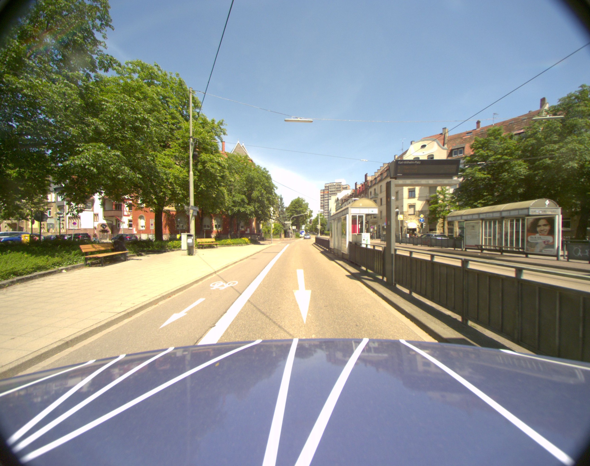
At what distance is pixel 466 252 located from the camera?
14.8 m

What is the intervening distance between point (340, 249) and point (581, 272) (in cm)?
885

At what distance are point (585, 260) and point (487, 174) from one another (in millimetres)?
18637

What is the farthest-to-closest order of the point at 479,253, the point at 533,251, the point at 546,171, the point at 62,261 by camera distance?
the point at 546,171, the point at 479,253, the point at 533,251, the point at 62,261

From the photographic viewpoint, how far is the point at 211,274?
26.4ft

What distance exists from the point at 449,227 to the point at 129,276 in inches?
1861

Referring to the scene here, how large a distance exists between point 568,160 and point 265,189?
25.9 meters

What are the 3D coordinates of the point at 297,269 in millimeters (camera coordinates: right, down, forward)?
(43, 1533, 9269)

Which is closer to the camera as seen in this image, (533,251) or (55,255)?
(55,255)

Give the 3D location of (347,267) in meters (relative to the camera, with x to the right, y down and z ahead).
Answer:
(2.23, 1.40, 8.94)

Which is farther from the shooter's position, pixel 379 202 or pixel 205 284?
pixel 379 202

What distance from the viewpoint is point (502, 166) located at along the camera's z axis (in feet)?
73.5

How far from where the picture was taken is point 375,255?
20.9 ft

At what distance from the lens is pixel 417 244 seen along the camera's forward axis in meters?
20.8

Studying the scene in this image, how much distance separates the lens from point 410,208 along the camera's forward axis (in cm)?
4280

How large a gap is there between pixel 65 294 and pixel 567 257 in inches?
720

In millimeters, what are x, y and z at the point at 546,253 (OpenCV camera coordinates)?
(12024, 874, 9963)

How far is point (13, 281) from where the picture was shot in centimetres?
549

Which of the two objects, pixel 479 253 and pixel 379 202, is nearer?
pixel 479 253

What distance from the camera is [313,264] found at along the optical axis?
1060 centimetres

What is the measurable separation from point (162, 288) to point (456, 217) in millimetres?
16884

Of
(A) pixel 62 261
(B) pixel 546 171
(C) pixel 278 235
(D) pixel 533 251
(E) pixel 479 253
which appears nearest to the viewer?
(A) pixel 62 261

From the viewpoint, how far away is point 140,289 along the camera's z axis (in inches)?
228
